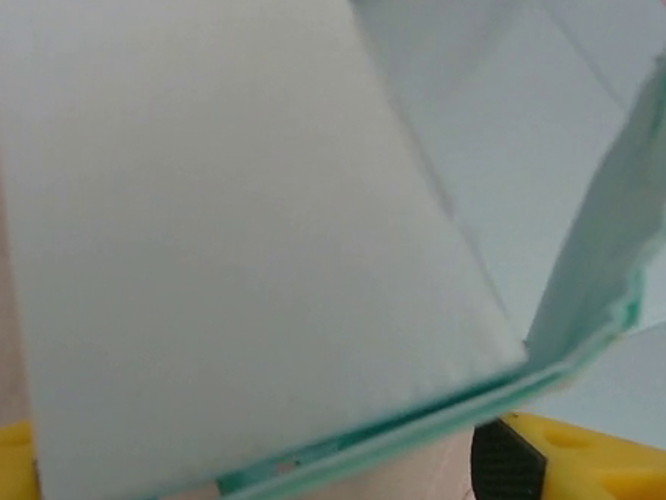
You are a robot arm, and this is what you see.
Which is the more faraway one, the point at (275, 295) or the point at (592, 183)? the point at (592, 183)
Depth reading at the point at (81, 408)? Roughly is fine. 5 centimetres
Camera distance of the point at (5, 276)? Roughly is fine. 15 centimetres
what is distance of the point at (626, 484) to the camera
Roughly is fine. 7 centimetres
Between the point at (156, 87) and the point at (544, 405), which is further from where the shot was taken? the point at (544, 405)
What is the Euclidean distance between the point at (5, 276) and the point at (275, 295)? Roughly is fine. 13 centimetres
